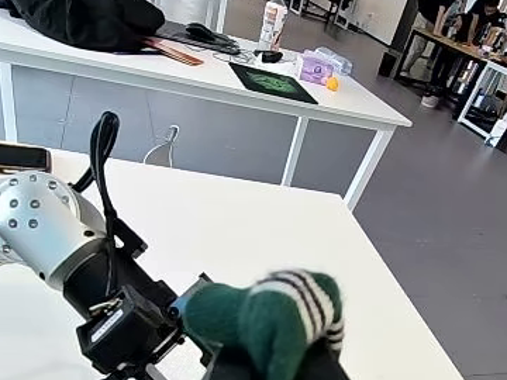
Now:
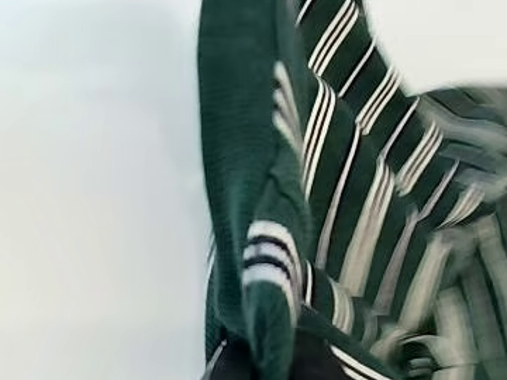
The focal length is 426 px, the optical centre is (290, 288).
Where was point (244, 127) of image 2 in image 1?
moved
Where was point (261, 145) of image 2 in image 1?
moved
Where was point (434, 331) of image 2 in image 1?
out of view
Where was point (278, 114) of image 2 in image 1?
moved
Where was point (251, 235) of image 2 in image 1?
moved
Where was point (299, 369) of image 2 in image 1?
on the gripper
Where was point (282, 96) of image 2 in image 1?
moved
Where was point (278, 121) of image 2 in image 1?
moved
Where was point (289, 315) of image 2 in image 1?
on the gripper
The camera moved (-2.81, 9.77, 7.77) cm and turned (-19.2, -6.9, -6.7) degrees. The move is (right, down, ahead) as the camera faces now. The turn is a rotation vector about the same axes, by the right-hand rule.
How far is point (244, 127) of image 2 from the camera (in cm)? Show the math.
Match in image 1: it moved, so can't triangulate
Depth by eye ≈ 8.9 cm
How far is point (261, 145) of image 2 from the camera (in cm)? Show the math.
Match in image 1: it moved, so can't triangulate
Depth by eye ≈ 8.5 cm
